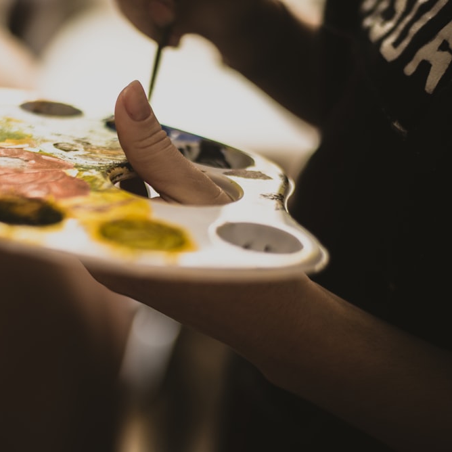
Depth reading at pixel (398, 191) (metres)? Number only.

0.359

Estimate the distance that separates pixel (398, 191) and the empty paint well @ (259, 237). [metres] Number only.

0.115

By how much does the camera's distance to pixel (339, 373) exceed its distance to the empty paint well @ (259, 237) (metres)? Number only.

0.064

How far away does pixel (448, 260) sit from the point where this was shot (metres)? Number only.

0.329

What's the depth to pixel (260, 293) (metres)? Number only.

0.315

